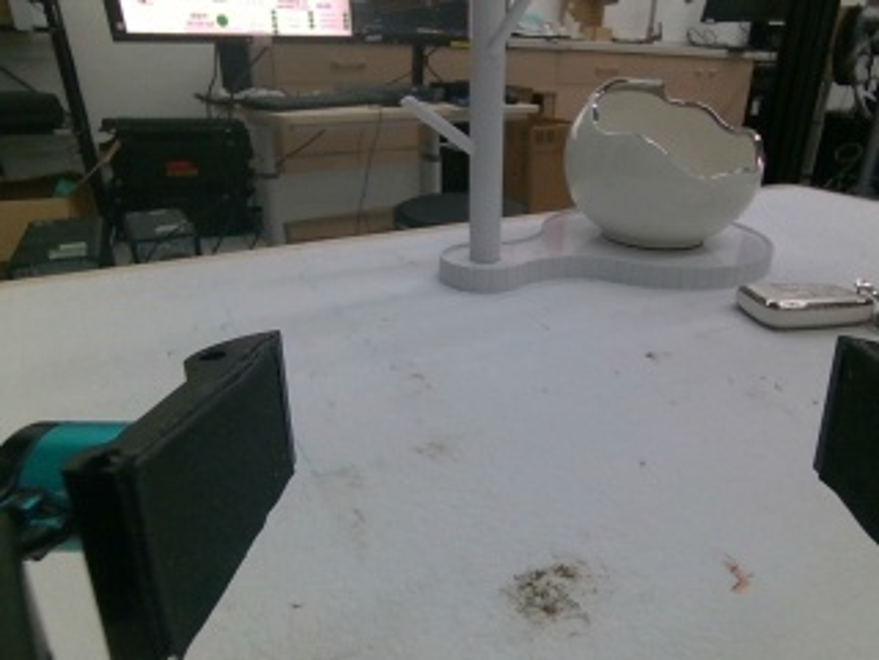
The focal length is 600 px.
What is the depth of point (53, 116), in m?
2.303
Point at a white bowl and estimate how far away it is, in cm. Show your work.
Position in the image: (663, 169)
Edges: (572, 127), (737, 214)
Span in the image = √((737 − 572)² + (214 − 127)²) = 187 px
Actual span ≈ 12.4 cm
Depth = focal length × actual span ÷ span in the image = 600 × 12.4 ÷ 187 = 39.8 cm
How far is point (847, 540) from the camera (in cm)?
18.4
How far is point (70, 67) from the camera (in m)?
2.213
